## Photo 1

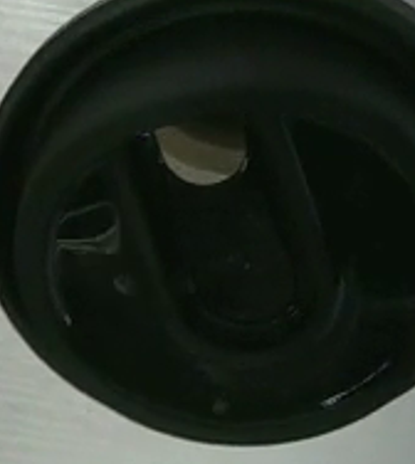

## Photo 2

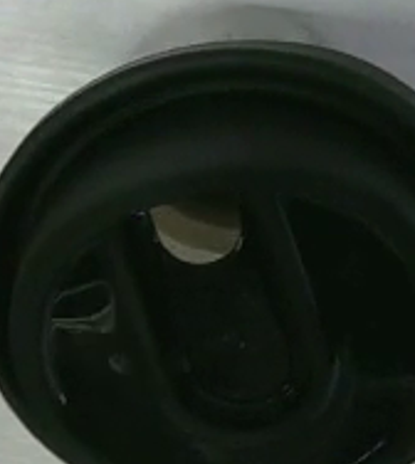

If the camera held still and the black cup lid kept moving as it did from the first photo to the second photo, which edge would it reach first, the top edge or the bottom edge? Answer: the bottom edge
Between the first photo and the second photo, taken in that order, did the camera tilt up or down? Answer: up
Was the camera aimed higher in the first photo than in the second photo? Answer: no
